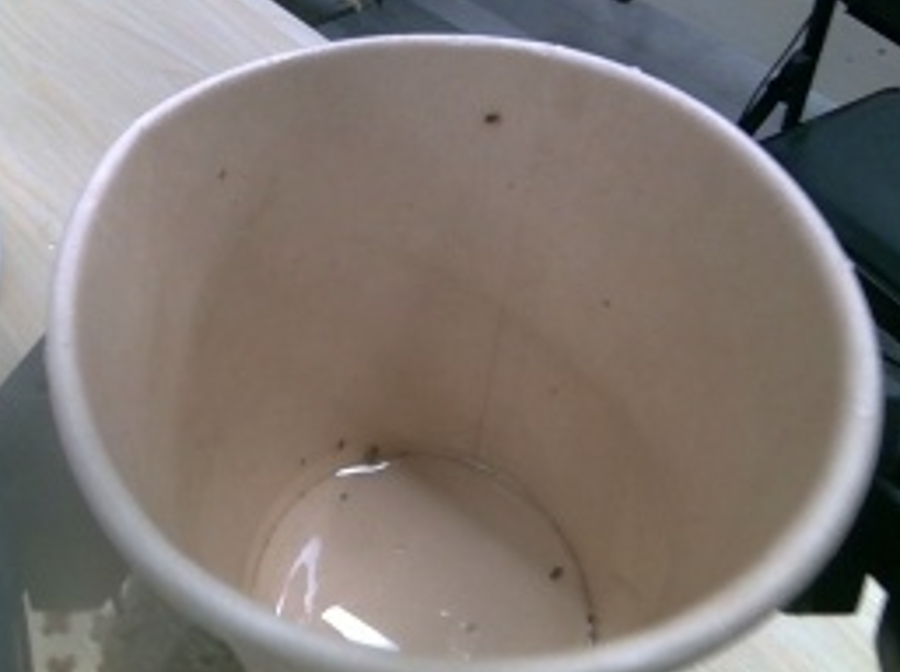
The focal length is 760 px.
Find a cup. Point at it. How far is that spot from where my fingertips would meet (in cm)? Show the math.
Where the fingertips would meet: at (401, 316), depth: about 11.2 cm
Cup: at (442, 295), depth: about 14.4 cm
Ahead = object depth - fingertip depth = 14.4 - 11.2 = 3.2 cm
Right of the fingertips: about 1.0 cm
Down from the fingertips: about -0.2 cm
Total distance = sqrt(ahead^2 + right^2 + down^2) = sqrt(3.2^2 + 1.0^2 + (-0.2)^2) = 3.4 cm
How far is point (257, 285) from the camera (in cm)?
12.3
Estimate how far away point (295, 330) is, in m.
0.140
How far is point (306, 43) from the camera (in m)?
0.539
